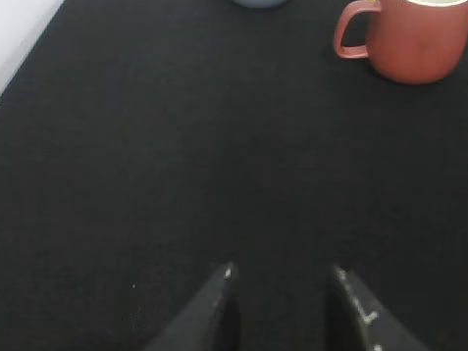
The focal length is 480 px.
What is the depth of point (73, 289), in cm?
30.0
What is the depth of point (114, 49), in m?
0.476
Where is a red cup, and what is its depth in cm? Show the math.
Location: (422, 10)
Edges: (356, 1), (467, 38)
Apparent span = √((467 − 356)² + (38 − 1)²) = 117 px
Actual span ≈ 9.9 cm
Depth = focal length × actual span ÷ apparent span = 480 × 9.9 ÷ 117 = 40.6 cm
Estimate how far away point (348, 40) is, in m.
0.489
